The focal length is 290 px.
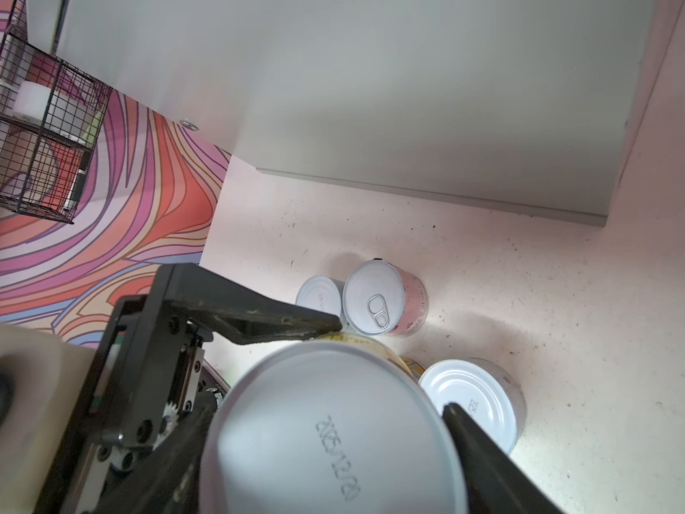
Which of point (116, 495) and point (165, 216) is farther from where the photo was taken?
point (165, 216)

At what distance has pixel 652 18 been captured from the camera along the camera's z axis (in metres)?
0.096

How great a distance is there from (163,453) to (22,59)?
697mm

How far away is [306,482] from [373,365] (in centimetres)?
3.5

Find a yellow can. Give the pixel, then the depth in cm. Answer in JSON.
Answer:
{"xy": [323, 423], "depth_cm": 8.3}

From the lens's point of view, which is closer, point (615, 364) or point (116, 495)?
point (116, 495)

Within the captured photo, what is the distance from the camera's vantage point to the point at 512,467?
6.9 centimetres

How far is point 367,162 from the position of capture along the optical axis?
31.7 cm

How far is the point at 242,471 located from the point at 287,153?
372 mm

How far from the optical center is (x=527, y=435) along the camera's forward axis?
256 millimetres

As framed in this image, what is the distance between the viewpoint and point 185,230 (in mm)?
707

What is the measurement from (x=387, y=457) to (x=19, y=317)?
0.761 metres

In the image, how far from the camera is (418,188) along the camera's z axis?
13.35 inches

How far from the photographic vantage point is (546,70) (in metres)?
0.126

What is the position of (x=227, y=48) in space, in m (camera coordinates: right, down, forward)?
(-0.079, -0.133, 0.191)

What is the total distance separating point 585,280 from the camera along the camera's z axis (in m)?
0.255

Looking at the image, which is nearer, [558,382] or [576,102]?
[576,102]

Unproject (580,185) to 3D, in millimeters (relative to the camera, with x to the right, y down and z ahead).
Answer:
(163, -46, 208)
